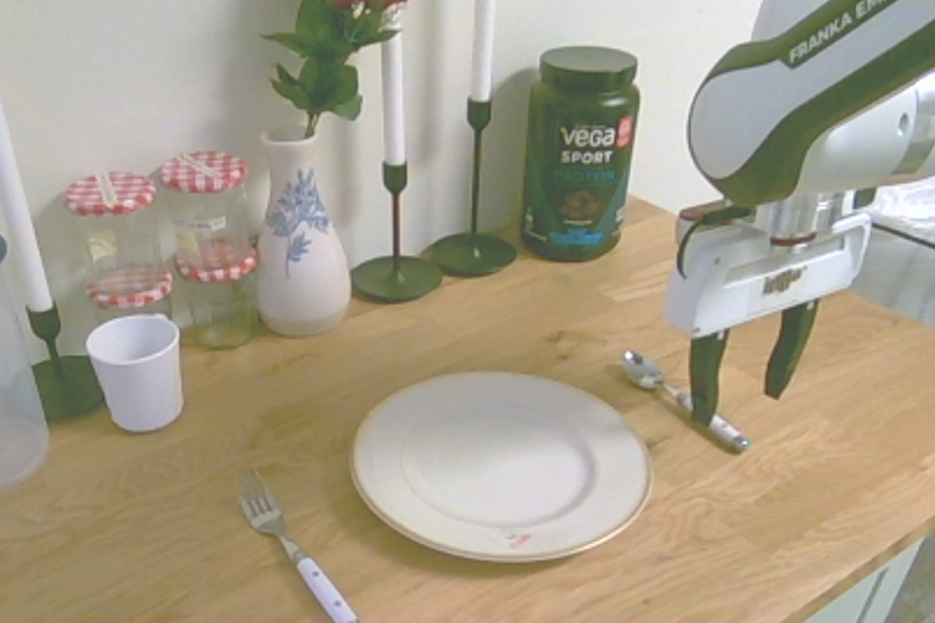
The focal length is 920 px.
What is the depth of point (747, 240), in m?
0.698
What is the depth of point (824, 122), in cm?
51.4
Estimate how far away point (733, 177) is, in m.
0.574
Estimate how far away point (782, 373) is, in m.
0.815
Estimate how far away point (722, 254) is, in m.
0.690
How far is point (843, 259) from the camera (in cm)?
76.6
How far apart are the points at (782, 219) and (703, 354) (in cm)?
12.4
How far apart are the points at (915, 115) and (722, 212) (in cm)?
15.3
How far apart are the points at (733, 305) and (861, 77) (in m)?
0.259
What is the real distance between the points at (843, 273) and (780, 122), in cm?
29.2
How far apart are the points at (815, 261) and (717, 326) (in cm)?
10.7
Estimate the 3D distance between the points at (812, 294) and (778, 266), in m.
0.060
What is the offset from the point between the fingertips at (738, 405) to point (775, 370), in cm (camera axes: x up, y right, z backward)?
3.1, 3.5, -0.4
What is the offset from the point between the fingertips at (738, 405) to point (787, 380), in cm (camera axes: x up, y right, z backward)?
2.3, 4.3, 0.0
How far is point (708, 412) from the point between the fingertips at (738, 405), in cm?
5.0
